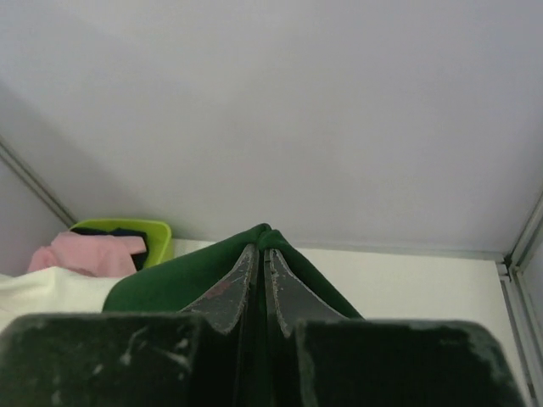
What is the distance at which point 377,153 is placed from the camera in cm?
61.4

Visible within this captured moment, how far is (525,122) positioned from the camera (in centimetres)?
51.4

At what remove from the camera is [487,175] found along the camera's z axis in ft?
1.963

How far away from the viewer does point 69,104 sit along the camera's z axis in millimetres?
688

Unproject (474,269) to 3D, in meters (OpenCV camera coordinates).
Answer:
(0.436, 0.135, 0.706)

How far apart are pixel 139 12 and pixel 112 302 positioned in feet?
1.630

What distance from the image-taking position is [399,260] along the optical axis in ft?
2.479

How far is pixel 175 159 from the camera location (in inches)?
29.20

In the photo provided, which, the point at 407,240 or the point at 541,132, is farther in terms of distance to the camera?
the point at 407,240

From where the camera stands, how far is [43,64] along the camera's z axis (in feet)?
2.054

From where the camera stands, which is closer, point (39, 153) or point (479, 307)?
point (479, 307)

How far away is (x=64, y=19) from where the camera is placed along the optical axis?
550mm

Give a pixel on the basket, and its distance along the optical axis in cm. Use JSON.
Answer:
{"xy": [157, 230], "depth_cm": 90.9}

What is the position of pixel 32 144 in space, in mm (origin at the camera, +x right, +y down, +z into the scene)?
(-587, -152, 808)

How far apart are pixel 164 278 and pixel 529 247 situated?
30.51 inches

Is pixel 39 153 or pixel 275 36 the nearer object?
pixel 275 36

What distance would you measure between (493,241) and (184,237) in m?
0.778

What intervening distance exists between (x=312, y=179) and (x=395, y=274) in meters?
0.283
